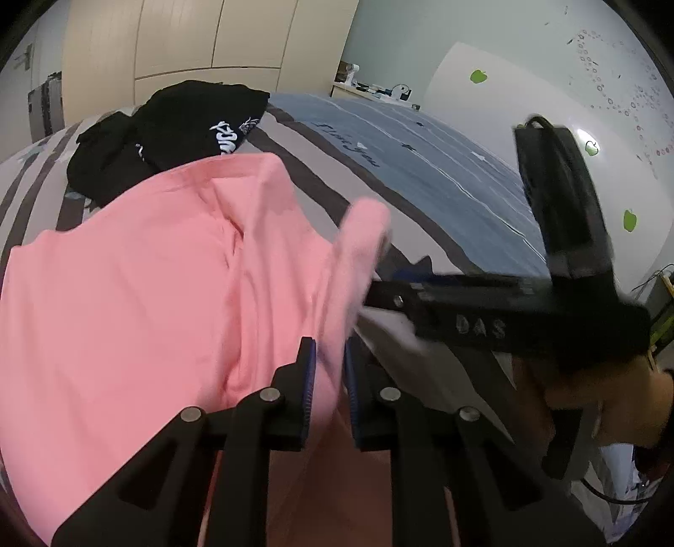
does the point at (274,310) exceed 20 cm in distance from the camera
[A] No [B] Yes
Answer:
[A]
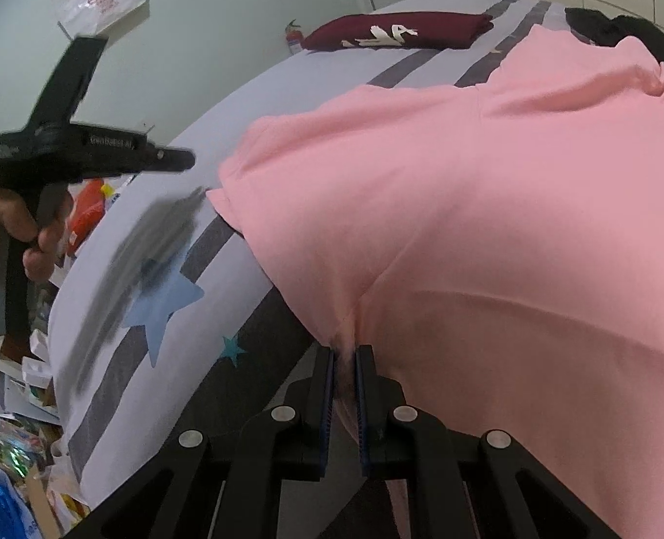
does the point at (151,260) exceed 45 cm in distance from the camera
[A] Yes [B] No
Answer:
[B]
